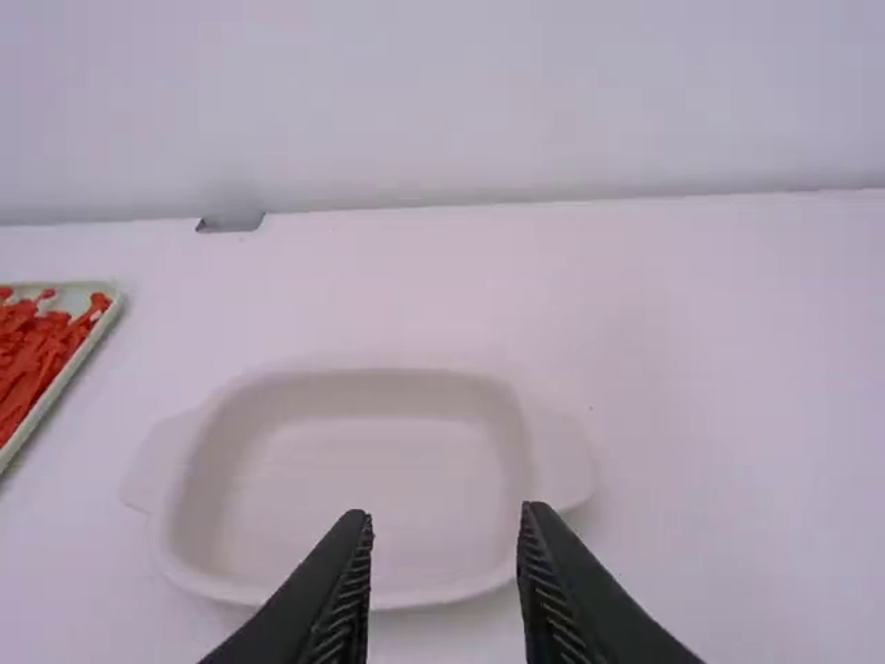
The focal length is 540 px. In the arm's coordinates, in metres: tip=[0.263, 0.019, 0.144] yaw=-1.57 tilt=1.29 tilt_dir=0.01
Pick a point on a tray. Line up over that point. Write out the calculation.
Tray: pixel (79, 356)
Going straight down, the gripper lands: below the image
Error right in the image: about -0.276 m
Error up in the image: about 0.234 m
Image right, in the arm's axes = (cos(yaw), sin(yaw)) = (cos(-1.57), sin(-1.57)) = (0.001, -1.000)
Image up, in the arm's axes = (-sin(yaw), cos(yaw)) = (1.000, 0.001)
Move = error right * image right + error up * image up = -0.276 * (0.001, -1.000) + 0.234 * (1.000, 0.001) = (0.234, 0.276) m
Target = tip + move = (0.263, 0.019) + (0.234, 0.276) = (0.497, 0.295) m
Distance to move = sqrt(0.234^2 + 0.276^2) = 0.362 m
Lined up already (within 0.02 m)? 0.362 >= 0.02, so no
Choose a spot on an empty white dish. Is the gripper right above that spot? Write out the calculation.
Empty white dish: pixel (346, 469)
Going straight down, the gripper lands: below the image
Error right in the image: about -0.069 m
Error up in the image: about 0.139 m
Image right, in the arm's axes = (cos(yaw), sin(yaw)) = (cos(-1.57), sin(-1.57)) = (0.001, -1.000)
Image up, in the arm's axes = (-sin(yaw), cos(yaw)) = (1.000, 0.001)
Move = error right * image right + error up * image up = -0.069 * (0.001, -1.000) + 0.139 * (1.000, 0.001) = (0.139, 0.069) m
Target = tip + move = (0.263, 0.019) + (0.139, 0.069) = (0.402, 0.088) m
Distance to move = sqrt(0.139^2 + 0.069^2) = 0.155 m
Lined up (within 0.02 m)? 0.155 >= 0.02, so no
